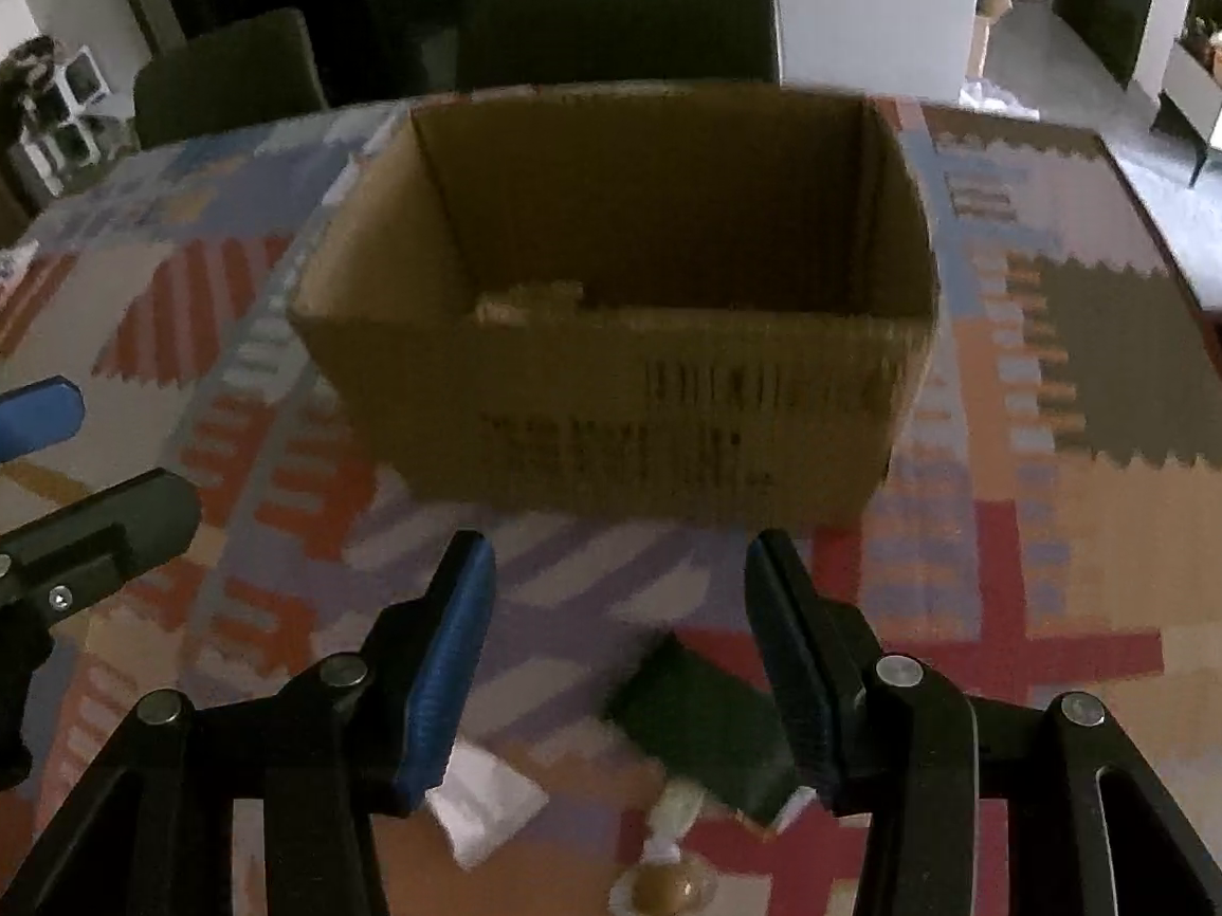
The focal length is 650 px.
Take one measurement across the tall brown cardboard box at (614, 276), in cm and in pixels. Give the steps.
Real size ≈ 19.8 cm
Opposite edges: (598, 513), (627, 92)
Size in pixels = √((627 − 598)² + (513 − 92)²) = 422 px
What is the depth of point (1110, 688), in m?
0.22
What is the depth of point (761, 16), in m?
0.57
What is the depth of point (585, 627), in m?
0.28
